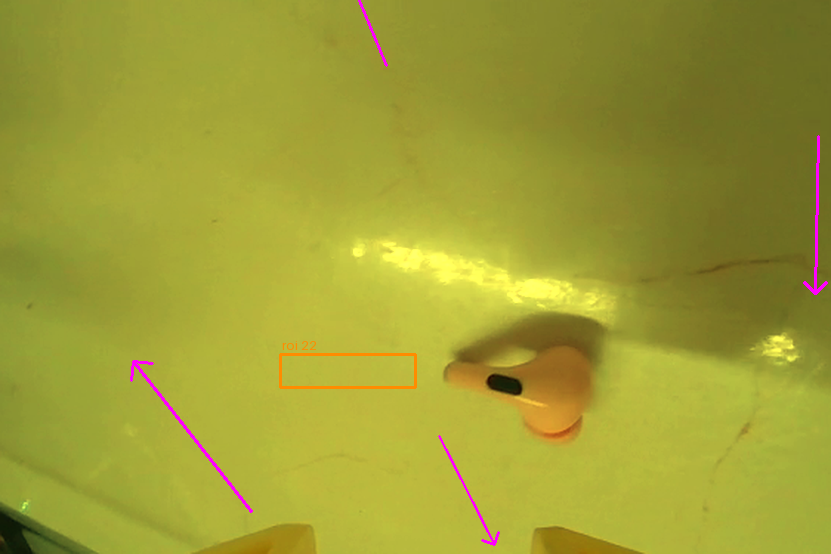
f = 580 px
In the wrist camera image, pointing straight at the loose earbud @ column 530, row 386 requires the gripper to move up.
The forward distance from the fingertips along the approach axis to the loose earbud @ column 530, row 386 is 2.5 cm.
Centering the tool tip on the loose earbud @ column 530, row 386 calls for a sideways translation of 2.0 cm right.
